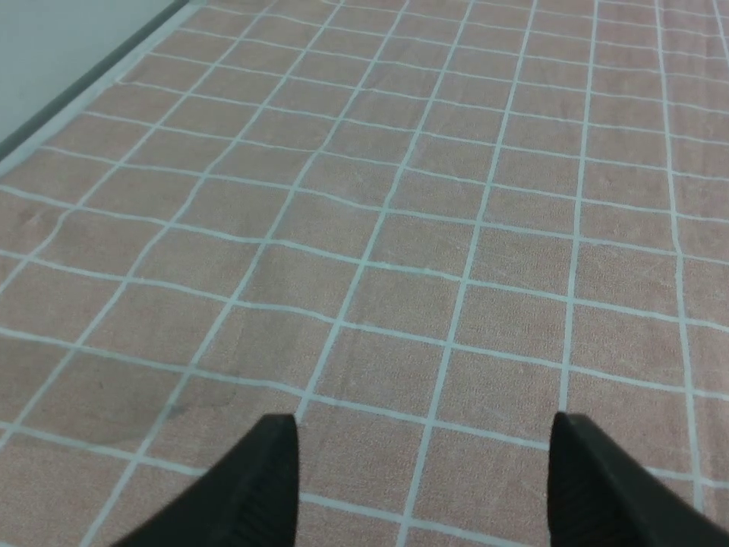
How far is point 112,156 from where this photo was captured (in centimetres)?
38.2

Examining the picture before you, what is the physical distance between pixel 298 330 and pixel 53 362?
0.095 meters

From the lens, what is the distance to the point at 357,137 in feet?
1.324

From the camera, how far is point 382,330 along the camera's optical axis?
290 mm

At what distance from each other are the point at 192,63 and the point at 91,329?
240mm

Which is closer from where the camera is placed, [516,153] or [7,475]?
[7,475]

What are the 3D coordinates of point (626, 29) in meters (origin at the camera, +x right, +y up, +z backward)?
(0.204, 0.190, -0.528)

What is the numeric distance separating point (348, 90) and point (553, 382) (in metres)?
0.253

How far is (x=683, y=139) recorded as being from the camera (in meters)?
0.411

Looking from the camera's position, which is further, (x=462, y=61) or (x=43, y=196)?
(x=462, y=61)

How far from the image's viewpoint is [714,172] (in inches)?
15.17

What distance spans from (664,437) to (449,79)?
28.8 cm

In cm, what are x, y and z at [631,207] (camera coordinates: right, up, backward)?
(14.2, 3.5, -35.9)

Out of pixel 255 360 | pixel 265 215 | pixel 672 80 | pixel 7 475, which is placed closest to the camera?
pixel 7 475

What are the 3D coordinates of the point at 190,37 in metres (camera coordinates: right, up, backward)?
(-0.121, 0.165, -0.492)

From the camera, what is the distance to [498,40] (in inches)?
19.94

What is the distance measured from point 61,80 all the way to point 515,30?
12.62 inches

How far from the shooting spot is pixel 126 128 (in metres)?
0.403

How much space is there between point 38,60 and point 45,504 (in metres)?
0.304

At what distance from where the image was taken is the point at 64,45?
452 millimetres

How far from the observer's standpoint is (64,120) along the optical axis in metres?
0.410

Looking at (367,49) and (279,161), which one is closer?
(279,161)

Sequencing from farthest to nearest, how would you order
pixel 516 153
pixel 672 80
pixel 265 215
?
pixel 672 80
pixel 516 153
pixel 265 215
